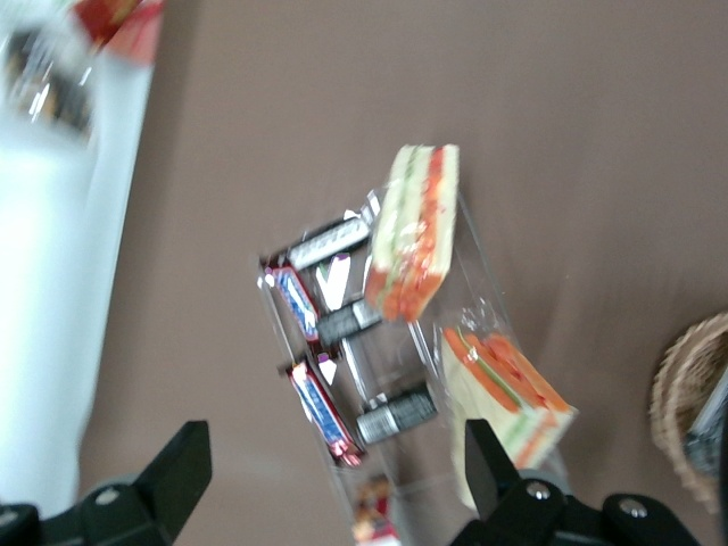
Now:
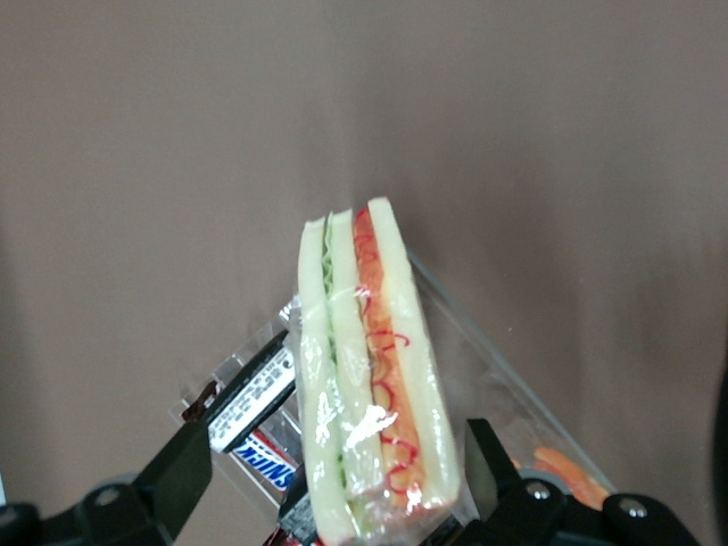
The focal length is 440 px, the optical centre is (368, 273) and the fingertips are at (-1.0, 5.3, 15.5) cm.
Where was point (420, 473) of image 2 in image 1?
[432, 254]
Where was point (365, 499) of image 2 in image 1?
[402, 257]
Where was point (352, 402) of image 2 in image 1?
[407, 219]
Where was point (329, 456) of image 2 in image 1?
[389, 238]
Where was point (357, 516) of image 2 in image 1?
[395, 263]
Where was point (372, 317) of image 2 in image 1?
[429, 195]
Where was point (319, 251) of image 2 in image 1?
[407, 160]
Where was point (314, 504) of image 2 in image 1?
[376, 256]
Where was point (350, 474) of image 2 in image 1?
[398, 245]
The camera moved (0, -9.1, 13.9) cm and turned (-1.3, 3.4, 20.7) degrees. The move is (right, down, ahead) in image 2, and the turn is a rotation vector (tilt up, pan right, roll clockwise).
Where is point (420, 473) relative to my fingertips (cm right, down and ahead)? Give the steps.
Match in image 1: (432, 254)
Lens distortion: small
With the camera's turn undone = (432, 254) rotated by (1.3, -3.4, -20.7) degrees = (394, 228)
Parallax in y = 228 - 473 = -245 px
Pixels from centre = 228 - 273 = -45 px
Depth = (focal length · move down - pixels from centre · move ahead) / parallax = (440 · (-9.1) - (-45) · 13.9) / (-245) = (-4004 - (-625.5)) / (-245) = -3378.5 / (-245) = 13.8 cm
Right of the camera = (x - centre x) · depth / focal length = (420 - 368) · 13.8 / 440 = 1.6 cm
Down from the camera = (y - centre y) · depth / focal length = (473 - 273) · 13.8 / 440 = 6.3 cm
Offset = (right, down, depth) - fingertips = (1.6, 6.3, 13.8) - (-1.0, 5.3, 15.5) = (2.6, 1.0, -1.7) cm
If I closed now, would that point be between the fingertips? maybe
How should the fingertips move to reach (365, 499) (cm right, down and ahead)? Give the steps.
Match in image 1: (402, 257)
Lens distortion: small
With the camera's turn undone = (402, 257) rotated by (1.3, -3.4, -20.7) degrees = (367, 241)
Parallax in y = 241 - 499 = -258 px
Pixels from centre = 241 - 273 = -32 px
Depth = (focal length · move down - pixels from centre · move ahead) / parallax = (440 · (-9.1) - (-32) · 13.9) / (-258) = (-4004 - (-444.8)) / (-258) = -3559.2 / (-258) = 13.8 cm
Right of the camera = (x - centre x) · depth / focal length = (365 - 368) · 13.8 / 440 = -0.1 cm
Down from the camera = (y - centre y) · depth / focal length = (499 - 273) · 13.8 / 440 = 7.1 cm
Offset = (right, down, depth) - fingertips = (-0.1, 7.1, 13.8) - (-1.0, 5.3, 15.5) = (0.9, 1.8, -1.7) cm
If I closed now, would that point be between the fingertips? maybe
